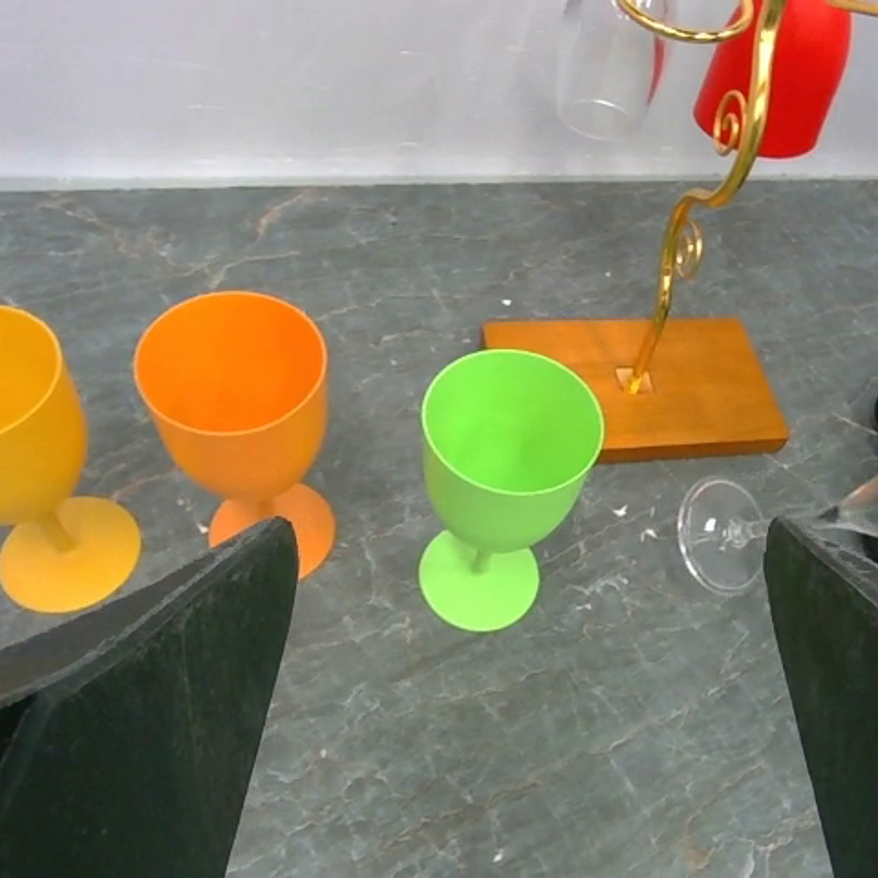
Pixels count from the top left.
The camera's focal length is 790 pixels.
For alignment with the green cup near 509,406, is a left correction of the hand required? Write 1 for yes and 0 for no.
1
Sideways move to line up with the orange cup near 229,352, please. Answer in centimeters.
left 15.6
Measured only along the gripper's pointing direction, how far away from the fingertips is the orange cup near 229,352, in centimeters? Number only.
20.7
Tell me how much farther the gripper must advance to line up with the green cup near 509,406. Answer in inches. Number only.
7.5
